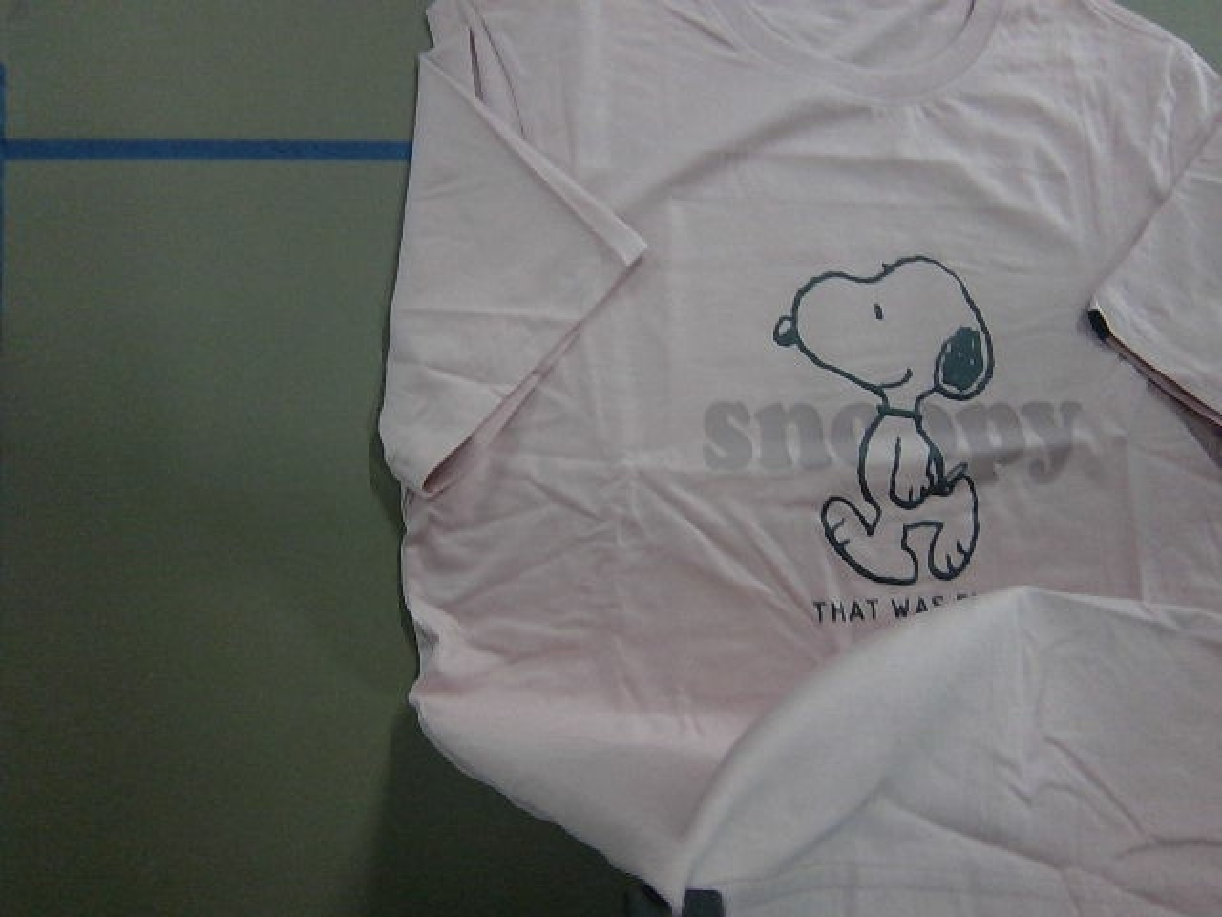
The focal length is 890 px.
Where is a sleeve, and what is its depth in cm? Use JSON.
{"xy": [510, 253], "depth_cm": 44.1}
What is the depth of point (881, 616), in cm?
44.6
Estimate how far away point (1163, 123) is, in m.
0.517
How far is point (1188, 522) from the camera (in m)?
0.482
